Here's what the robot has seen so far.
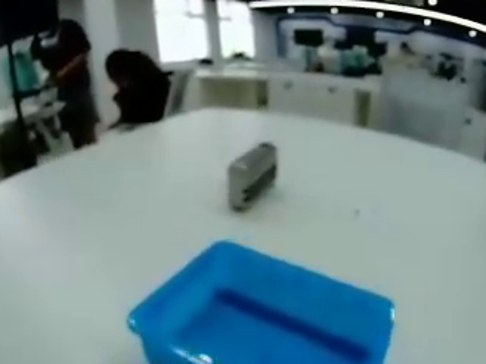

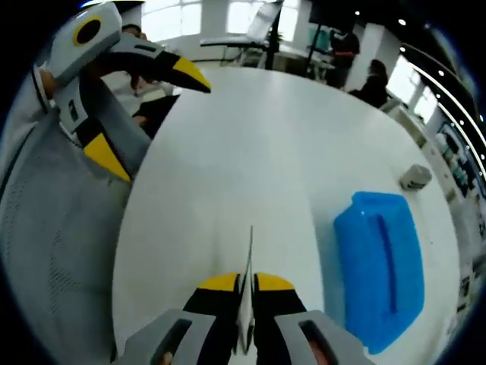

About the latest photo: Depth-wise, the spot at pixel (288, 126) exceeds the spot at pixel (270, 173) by 63 millimeters.
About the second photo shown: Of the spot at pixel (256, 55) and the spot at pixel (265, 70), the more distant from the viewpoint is the spot at pixel (256, 55).
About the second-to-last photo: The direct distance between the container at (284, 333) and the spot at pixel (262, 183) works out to 258 millimeters.
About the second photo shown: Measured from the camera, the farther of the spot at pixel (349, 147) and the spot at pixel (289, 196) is the spot at pixel (349, 147).
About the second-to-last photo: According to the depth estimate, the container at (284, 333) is 245 millimeters from the camera.
